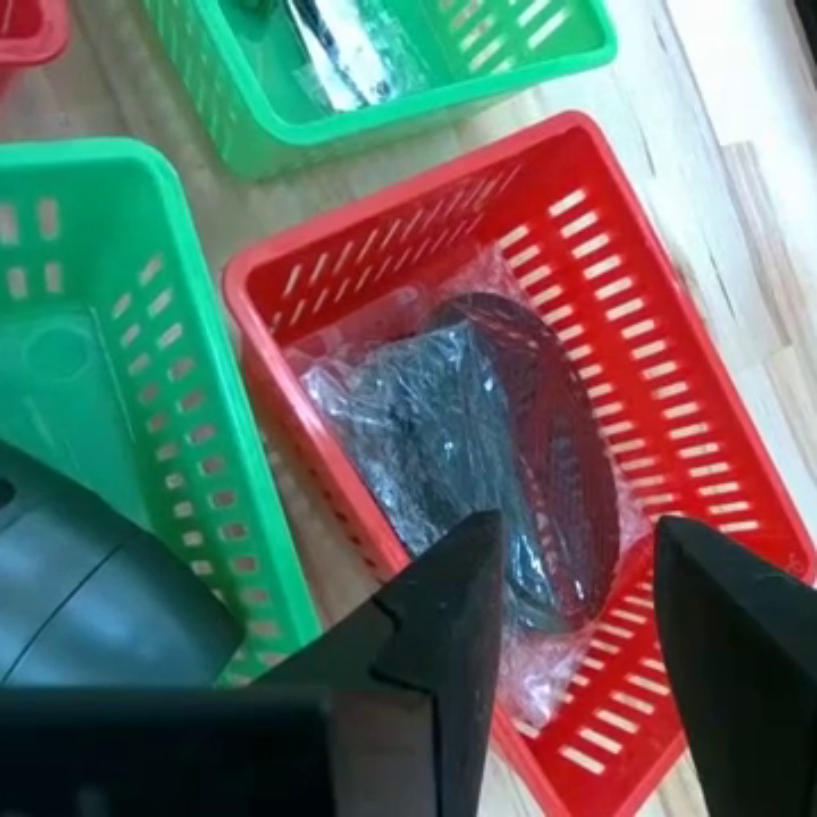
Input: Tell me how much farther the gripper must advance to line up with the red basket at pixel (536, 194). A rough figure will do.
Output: Around 13cm.
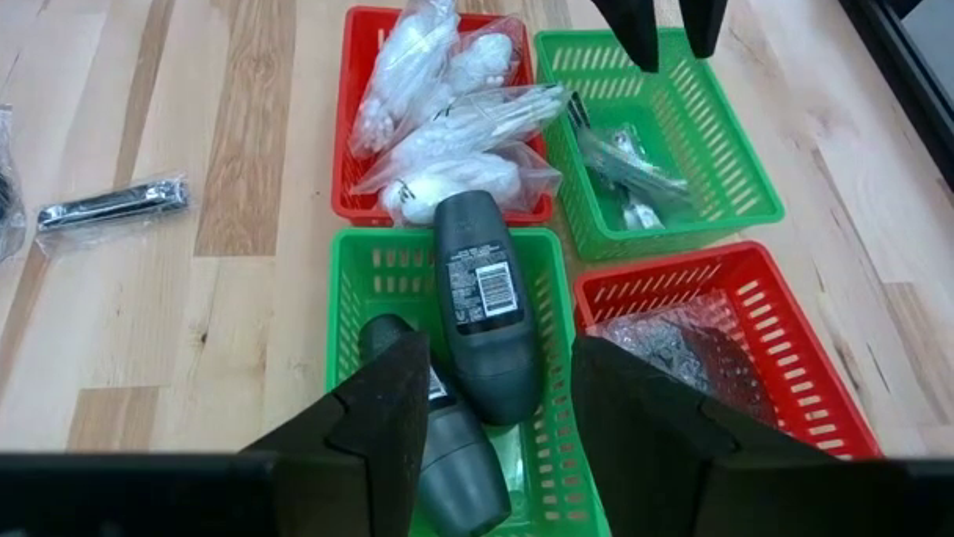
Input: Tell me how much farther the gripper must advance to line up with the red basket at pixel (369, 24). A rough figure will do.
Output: Around 26cm.
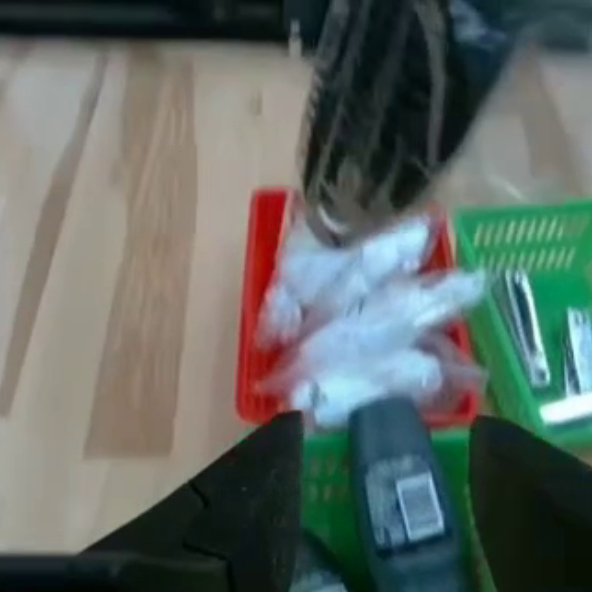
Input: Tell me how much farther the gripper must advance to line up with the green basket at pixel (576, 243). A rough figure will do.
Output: Around 29cm.
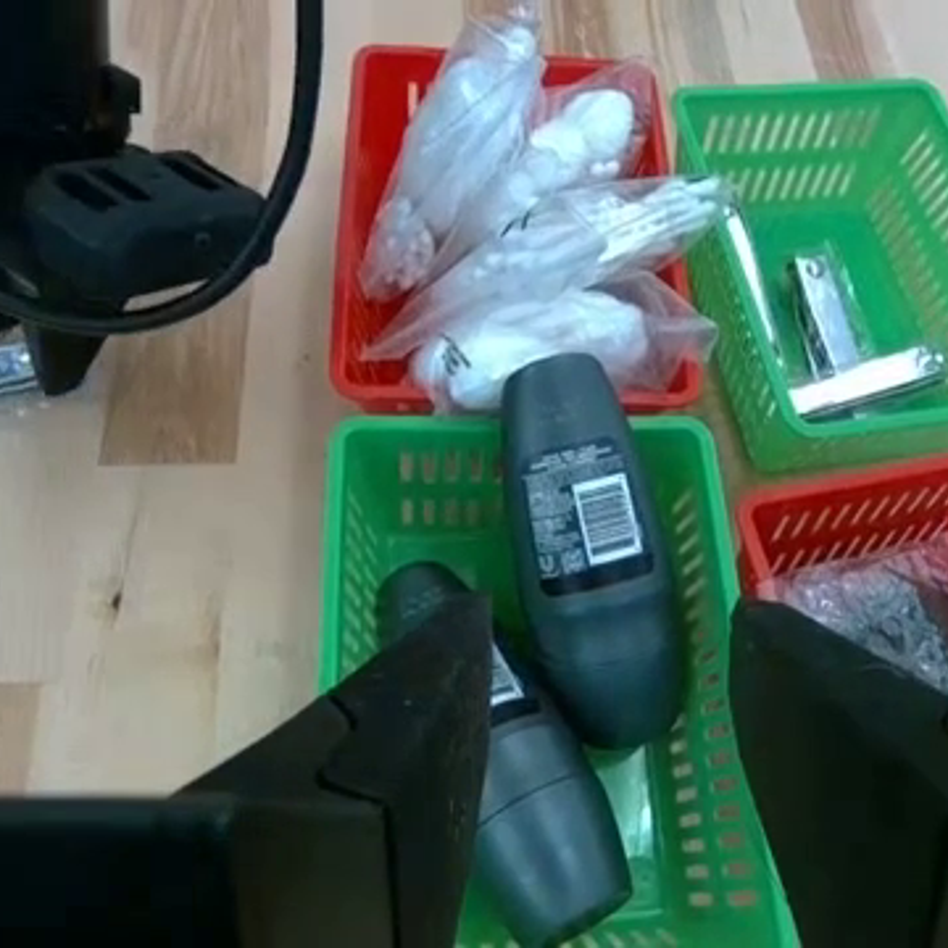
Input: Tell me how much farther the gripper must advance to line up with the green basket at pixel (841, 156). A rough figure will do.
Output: Around 29cm.
